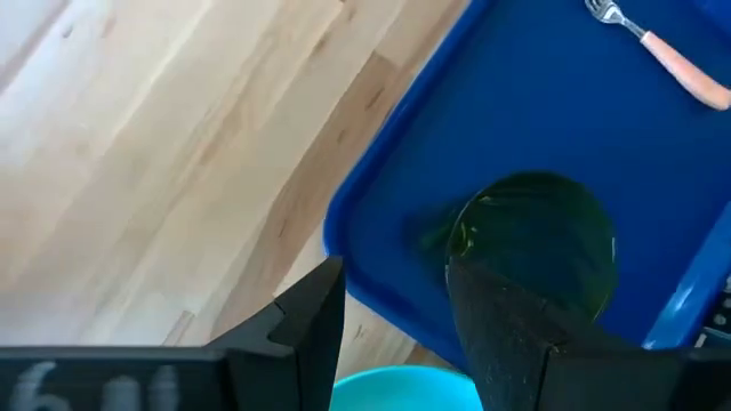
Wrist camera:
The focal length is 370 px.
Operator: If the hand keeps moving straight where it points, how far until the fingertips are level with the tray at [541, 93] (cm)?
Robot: 27.5 centimetres.
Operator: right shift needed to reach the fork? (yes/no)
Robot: Yes.
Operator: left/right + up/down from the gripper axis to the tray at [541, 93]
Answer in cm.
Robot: 15.6 centimetres right, 3.9 centimetres up.
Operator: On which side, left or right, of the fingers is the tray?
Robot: Right.
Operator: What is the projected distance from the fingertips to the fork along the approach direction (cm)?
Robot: 29.2 centimetres.
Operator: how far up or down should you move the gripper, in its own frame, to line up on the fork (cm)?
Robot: 4.6 centimetres up.
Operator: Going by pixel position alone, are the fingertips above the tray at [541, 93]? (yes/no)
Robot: No.
